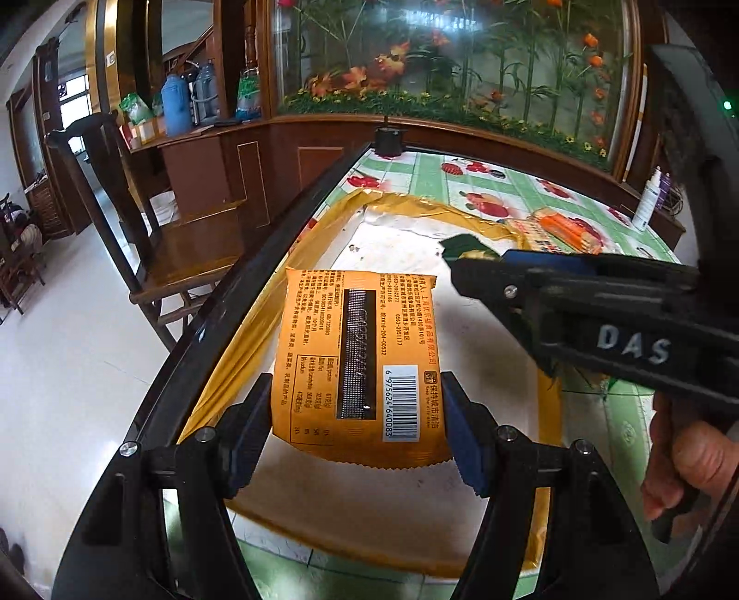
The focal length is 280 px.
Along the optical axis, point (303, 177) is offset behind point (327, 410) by 118.5 cm.
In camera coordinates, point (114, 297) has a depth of 126.0 cm.
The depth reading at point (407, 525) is 11.0 cm.
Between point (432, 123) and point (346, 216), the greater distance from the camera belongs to point (432, 123).
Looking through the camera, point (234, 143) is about 108.7 cm away.
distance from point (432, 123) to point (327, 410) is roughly 125.1 cm
